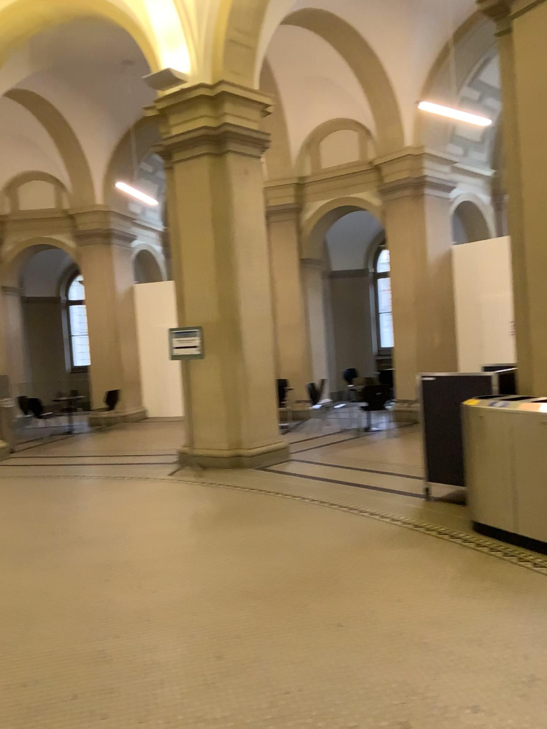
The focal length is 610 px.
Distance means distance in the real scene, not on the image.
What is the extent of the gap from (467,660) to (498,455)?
5.69 ft

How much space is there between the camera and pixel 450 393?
486 cm

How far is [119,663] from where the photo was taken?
3.02m

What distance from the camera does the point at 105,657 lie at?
3.09 metres

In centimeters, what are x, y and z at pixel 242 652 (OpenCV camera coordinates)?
(-16, 145, 305)

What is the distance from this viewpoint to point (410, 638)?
308 centimetres

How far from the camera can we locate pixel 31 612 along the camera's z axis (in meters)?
3.69

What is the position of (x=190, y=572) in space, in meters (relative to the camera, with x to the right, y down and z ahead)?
(-0.57, 1.43, 4.14)

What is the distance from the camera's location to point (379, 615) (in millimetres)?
3340

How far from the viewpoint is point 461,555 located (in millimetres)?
4145

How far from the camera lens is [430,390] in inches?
195

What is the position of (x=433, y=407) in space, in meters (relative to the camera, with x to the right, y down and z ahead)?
(1.30, 0.37, 4.98)

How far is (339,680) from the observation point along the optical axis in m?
2.75

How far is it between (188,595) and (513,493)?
91.0 inches
